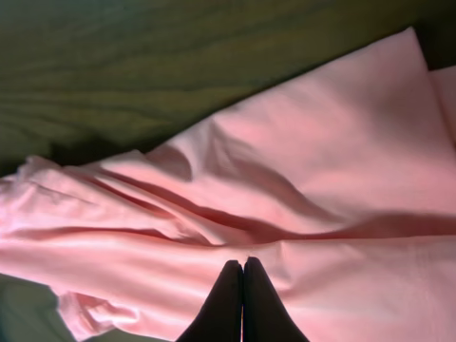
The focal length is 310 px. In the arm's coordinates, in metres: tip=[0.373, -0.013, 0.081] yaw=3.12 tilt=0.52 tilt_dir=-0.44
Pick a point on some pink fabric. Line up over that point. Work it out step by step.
Pink fabric: at (345, 180)
Spot straight below the gripper: (317, 200)
Gap right in the picture ≈ 0.014 m
Gap up in the picture ≈ 0.014 m
Picture right, in the arm's axes = (cos(yaw), sin(yaw)) = (cos(3.12), sin(3.12)) = (-1.000, 0.022)
Picture up, in the arm's axes = (-sin(yaw), cos(yaw)) = (-0.022, -1.000)
Move = gap right * picture right + gap up * picture up = 0.014 * (-1.000, 0.022) + 0.014 * (-0.022, -1.000) = (-0.014, -0.014) m
New position = tip + move = (0.373, -0.013) + (-0.014, -0.014) = (0.359, -0.027) m
Distance to move = sqrt((-0.014)^2 + (-0.014)^2) = 0.01980 m
Lined up already (within 0.02 m)? 0.01980 < 0.02, so yes
